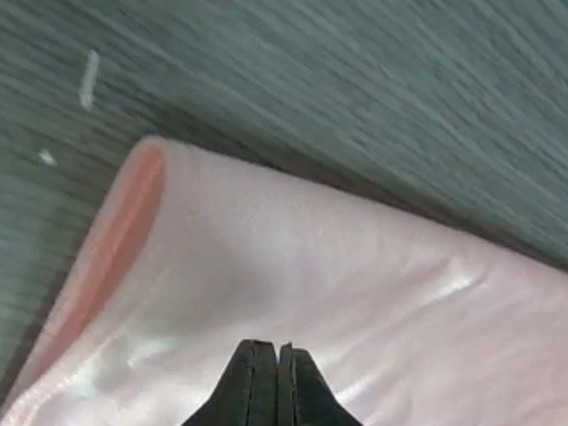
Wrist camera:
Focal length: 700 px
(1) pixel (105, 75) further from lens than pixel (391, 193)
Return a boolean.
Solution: False
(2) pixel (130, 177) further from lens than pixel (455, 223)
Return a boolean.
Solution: False
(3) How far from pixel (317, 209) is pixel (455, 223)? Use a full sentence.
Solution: The Euclidean distance from pixel (455, 223) to pixel (317, 209) measures 44 mm.
